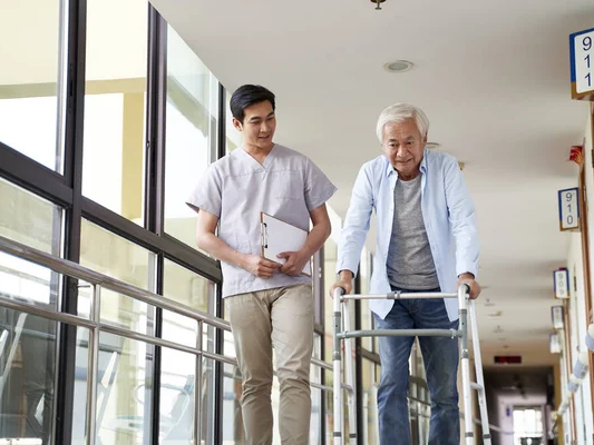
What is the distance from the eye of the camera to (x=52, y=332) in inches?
132

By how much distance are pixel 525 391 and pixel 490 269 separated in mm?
19253

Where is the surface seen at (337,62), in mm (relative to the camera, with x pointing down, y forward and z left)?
(-956, 5212, -240)

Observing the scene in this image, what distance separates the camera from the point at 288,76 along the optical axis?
5.42 metres

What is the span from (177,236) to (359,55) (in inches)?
59.0

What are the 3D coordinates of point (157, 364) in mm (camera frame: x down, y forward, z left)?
(731, 4470, 716)

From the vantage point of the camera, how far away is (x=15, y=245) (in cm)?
200

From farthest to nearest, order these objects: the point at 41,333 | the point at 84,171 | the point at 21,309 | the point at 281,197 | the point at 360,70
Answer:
the point at 360,70 > the point at 84,171 > the point at 41,333 > the point at 281,197 > the point at 21,309

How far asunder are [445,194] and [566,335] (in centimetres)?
1054

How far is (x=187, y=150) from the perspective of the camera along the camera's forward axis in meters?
5.22

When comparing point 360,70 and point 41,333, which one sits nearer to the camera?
point 41,333

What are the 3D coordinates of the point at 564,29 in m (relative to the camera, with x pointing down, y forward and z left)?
(-1.04, 4.70, -1.43)

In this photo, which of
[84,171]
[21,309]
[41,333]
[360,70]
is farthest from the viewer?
[360,70]

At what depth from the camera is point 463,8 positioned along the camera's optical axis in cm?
449

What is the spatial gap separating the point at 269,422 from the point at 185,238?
258 centimetres

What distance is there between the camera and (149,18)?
476 cm

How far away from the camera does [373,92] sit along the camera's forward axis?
5724 millimetres

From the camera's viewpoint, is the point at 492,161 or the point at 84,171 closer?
the point at 84,171

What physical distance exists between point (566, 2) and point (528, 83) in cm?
112

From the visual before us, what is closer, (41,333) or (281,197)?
(281,197)

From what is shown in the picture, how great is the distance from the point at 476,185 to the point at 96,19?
464cm

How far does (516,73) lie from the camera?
5.34 m

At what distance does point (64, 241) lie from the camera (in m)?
3.54
